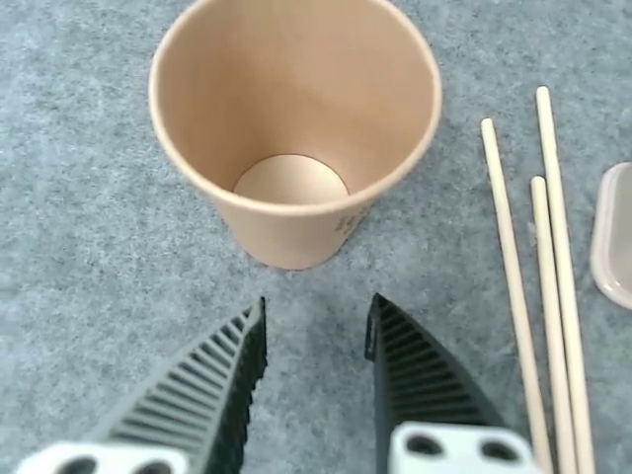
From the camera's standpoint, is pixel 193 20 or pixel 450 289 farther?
pixel 450 289

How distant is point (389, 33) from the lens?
12.4cm

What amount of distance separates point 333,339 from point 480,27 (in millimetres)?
181

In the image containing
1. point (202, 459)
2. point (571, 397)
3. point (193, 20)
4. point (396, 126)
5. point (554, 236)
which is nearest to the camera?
point (202, 459)

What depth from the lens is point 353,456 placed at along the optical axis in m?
0.170

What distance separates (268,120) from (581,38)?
18.4cm

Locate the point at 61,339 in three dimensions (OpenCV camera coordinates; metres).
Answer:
(-0.099, 0.040, 0.176)

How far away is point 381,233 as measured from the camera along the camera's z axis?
19.7cm

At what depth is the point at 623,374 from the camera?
7.30 inches

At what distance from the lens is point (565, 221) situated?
202 millimetres

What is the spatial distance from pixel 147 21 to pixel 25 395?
0.180 meters

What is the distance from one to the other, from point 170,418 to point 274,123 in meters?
0.125

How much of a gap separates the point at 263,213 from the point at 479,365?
0.126 metres

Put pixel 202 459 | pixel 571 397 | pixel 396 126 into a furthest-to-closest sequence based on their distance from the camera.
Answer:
1. pixel 571 397
2. pixel 396 126
3. pixel 202 459

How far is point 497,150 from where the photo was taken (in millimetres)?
210

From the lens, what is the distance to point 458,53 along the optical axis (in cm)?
23.1

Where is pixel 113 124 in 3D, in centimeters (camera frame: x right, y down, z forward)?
(-9.3, -5.2, 20.6)

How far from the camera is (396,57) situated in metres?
0.127

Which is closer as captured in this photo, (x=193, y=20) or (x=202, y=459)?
(x=202, y=459)

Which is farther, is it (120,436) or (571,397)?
(571,397)

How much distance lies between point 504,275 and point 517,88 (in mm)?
99

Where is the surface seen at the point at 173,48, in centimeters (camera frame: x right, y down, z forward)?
(-3.6, -4.8, 11.4)

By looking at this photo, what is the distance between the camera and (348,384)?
17.7cm
